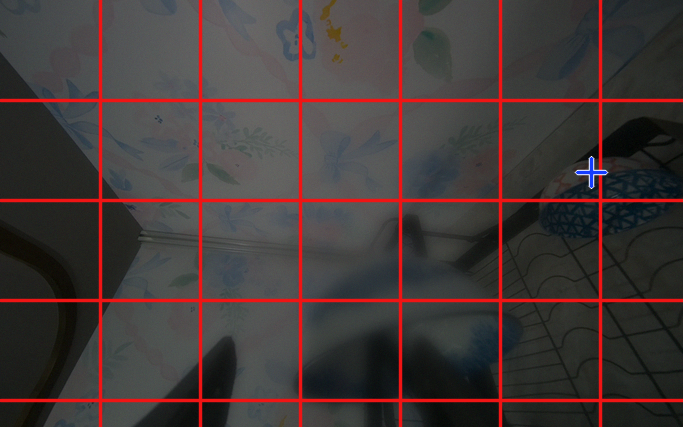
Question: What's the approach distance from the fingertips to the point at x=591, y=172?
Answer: 19.2 cm

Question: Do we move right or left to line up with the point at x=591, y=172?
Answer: right

